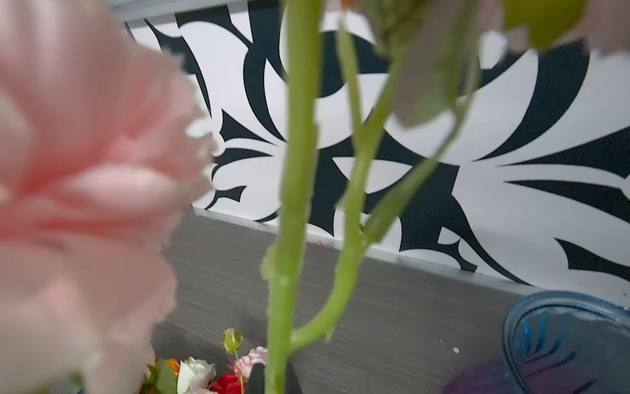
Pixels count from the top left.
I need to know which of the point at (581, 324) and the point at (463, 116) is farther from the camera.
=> the point at (463, 116)
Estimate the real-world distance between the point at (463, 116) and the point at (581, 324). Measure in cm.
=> 22.5 centimetres
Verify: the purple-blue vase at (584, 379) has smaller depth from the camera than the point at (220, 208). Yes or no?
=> yes
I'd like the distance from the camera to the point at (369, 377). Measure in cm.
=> 39.6 centimetres
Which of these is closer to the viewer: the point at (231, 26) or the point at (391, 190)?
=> the point at (231, 26)
